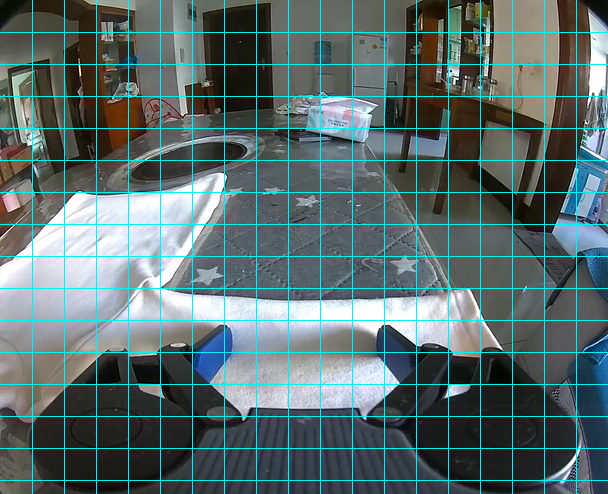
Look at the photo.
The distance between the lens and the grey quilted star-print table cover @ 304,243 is 0.244 metres.
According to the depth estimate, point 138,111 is 2.867 metres from the camera.
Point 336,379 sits 0.144 metres from the camera.
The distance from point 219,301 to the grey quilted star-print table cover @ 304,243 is 0.099 metres.
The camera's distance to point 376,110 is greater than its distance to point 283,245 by 3.193 metres.
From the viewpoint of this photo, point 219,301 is 0.171 metres away.
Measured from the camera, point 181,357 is 0.082 metres away.
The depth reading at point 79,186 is 0.435 metres.
